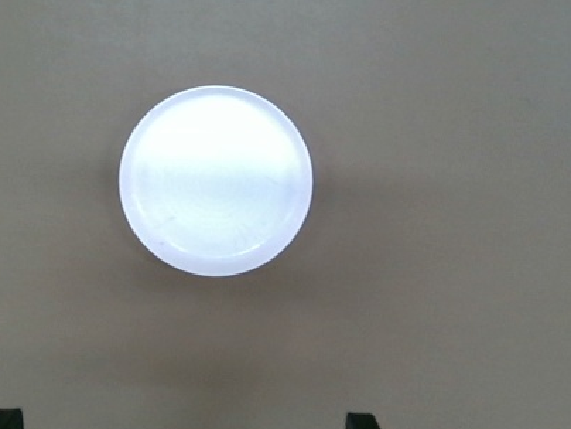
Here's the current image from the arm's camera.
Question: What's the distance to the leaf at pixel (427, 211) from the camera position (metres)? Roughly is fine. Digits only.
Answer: not in view

